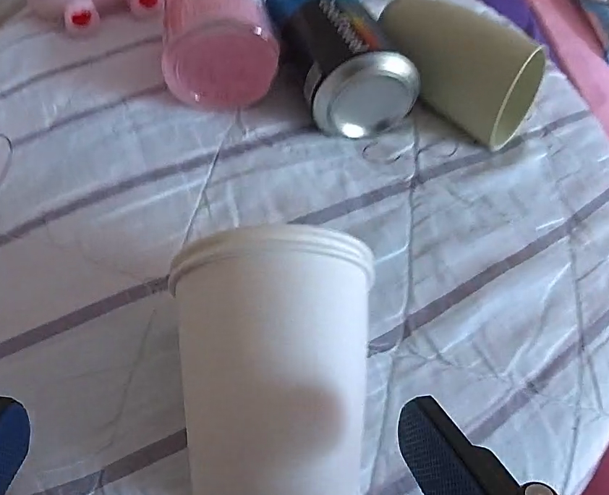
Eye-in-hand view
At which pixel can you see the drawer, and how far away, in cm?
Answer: no drawer in view
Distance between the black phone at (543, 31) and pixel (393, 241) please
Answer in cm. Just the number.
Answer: not in frame
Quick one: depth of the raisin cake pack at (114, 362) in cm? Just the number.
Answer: not in this picture
